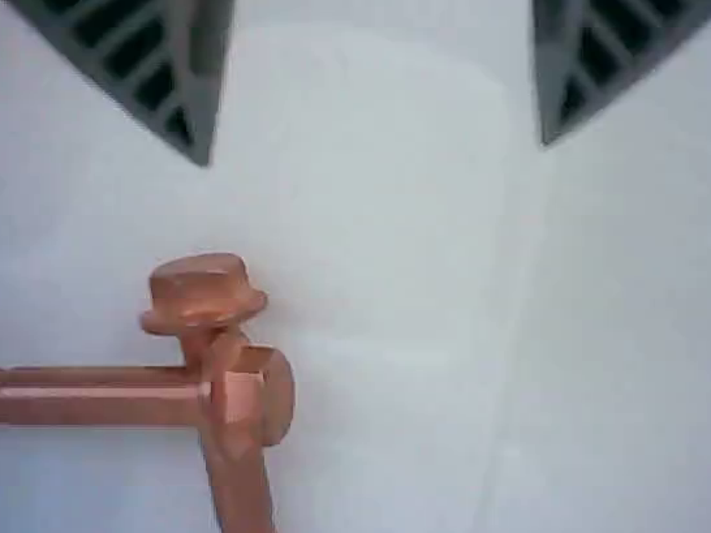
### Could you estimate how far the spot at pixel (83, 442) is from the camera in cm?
21.5 centimetres.

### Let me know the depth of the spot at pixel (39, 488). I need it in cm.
21.2 centimetres.

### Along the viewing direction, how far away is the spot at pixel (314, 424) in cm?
21.2 centimetres.

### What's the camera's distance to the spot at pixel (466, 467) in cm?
20.6 centimetres.

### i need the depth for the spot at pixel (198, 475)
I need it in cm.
21.0 centimetres.

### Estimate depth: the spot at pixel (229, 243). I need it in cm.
23.1 centimetres.

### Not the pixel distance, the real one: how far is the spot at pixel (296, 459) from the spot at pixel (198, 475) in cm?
3.5 centimetres.

